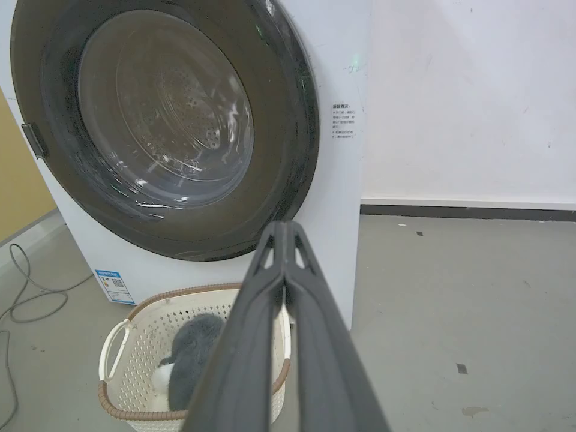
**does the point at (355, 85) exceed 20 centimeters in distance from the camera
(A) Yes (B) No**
(A) Yes

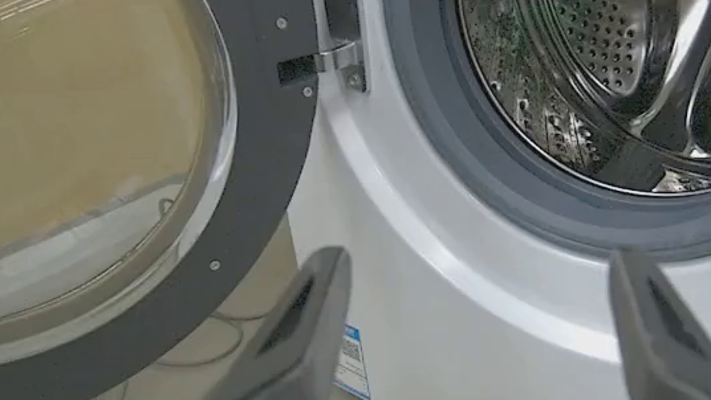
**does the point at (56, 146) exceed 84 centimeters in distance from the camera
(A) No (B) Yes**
(A) No

